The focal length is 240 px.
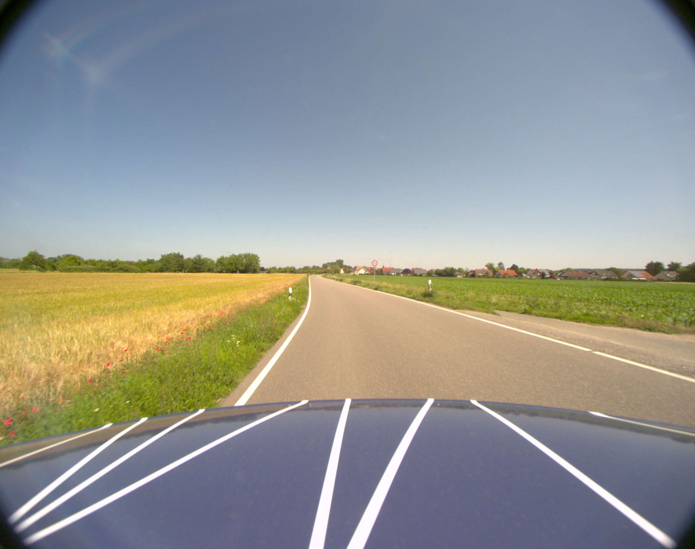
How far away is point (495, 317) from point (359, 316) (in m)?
5.27

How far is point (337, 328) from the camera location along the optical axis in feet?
24.9

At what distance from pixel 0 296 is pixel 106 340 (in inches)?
680

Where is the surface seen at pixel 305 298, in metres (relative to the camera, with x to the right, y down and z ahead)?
(-2.75, 1.36, 15.52)

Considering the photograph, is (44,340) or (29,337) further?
(29,337)

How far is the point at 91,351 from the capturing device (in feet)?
17.9

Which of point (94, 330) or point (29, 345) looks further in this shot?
point (94, 330)

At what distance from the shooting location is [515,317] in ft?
34.4

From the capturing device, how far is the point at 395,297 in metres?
15.7

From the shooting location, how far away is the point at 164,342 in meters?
5.57

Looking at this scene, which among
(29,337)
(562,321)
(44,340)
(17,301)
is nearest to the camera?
(44,340)

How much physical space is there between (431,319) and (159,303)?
14.6 m

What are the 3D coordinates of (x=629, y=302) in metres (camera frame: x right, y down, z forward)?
(21.98, 2.00, 19.13)

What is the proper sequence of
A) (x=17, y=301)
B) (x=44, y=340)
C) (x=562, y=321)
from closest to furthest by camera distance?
(x=44, y=340), (x=562, y=321), (x=17, y=301)

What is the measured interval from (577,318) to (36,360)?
52.0ft

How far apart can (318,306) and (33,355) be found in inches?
372

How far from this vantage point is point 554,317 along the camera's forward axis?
998 centimetres

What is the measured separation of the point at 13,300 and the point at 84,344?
1232 centimetres

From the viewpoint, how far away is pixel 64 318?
920 cm

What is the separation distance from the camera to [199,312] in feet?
32.9

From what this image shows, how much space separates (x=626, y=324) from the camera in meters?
8.12

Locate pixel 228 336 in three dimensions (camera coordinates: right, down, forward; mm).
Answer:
(-2882, 1407, 5834)

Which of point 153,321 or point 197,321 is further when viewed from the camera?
point 153,321
